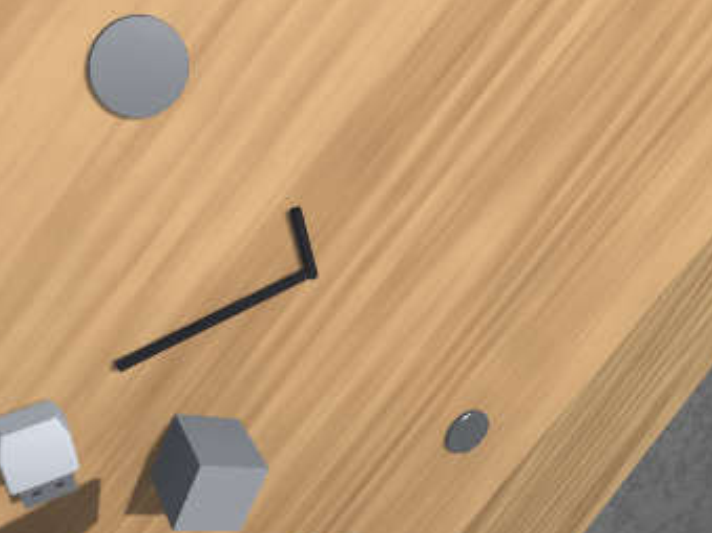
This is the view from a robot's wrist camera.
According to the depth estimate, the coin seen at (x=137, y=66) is 142 millimeters from the camera.
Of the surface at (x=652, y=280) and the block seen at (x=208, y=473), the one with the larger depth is the surface at (x=652, y=280).
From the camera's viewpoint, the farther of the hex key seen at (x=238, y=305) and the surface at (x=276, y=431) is the surface at (x=276, y=431).
